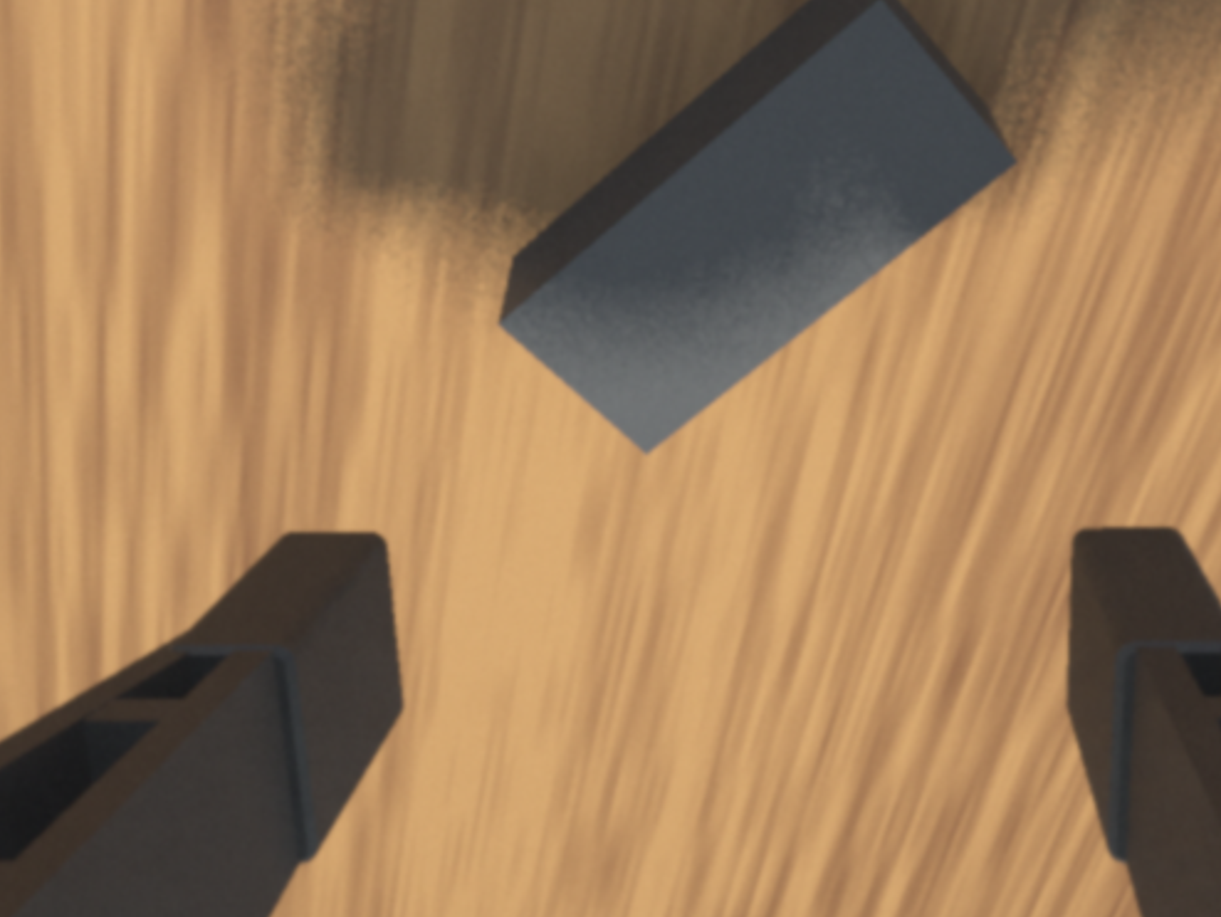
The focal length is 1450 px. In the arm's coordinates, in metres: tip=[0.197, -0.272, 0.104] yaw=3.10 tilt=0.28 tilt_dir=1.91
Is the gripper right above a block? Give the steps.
Block: at (755, 211)
Going straight down, the gripper lands at: (698, 31)
Error right in the picture ≈ 0.008 m
Error up in the picture ≈ -0.022 m
Picture right, in the arm's axes = (cos(yaw), sin(yaw)) = (cos(3.10), sin(3.10)) = (-0.999, 0.042)
Picture up, in the arm's axes = (-sin(yaw), cos(yaw)) = (-0.042, -0.999)
Move = error right · picture right + error up · picture up = 0.008 · (-0.999, 0.042) + (-0.022) · (-0.042, -0.999) = (-0.007, 0.022) m
New position = tip + move = (0.197, -0.272) + (-0.007, 0.022) = (0.190, -0.250) m
Length of the move = √((-0.007)² + 0.022²) = 0.023 m
Lined up (within 0.02 m)? 0.023 ≥ 0.02, so no
